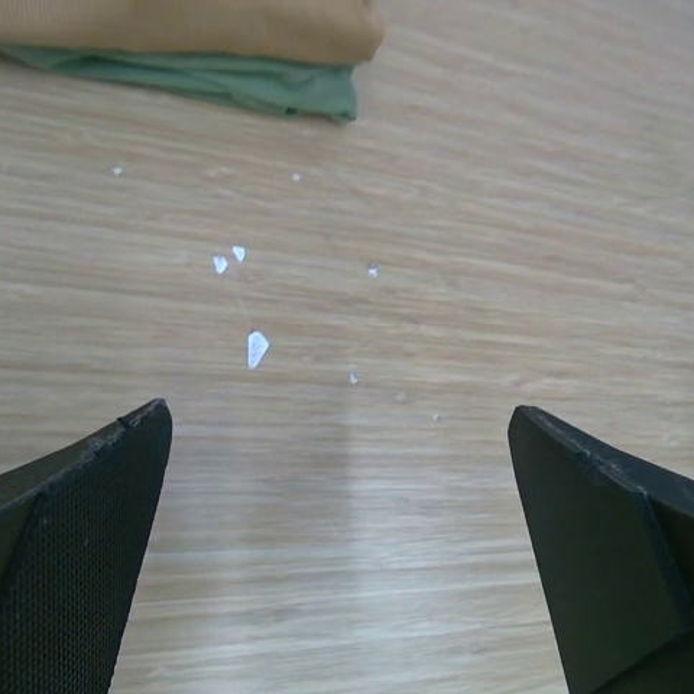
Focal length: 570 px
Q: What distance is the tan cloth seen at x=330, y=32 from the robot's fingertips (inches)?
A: 7
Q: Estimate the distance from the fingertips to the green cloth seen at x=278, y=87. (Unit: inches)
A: 7
